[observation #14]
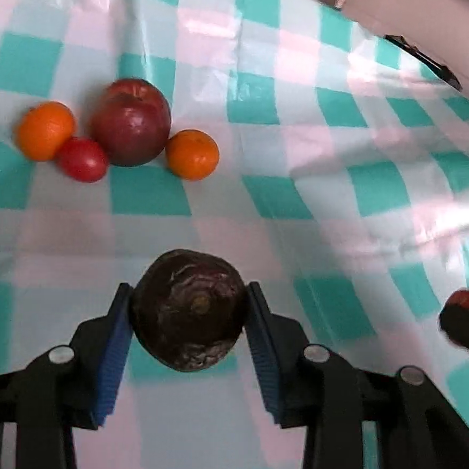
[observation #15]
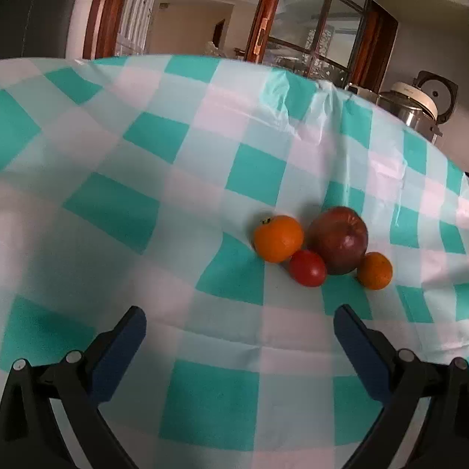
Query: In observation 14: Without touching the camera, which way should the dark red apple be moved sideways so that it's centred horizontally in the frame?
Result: right
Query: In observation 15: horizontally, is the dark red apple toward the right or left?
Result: right
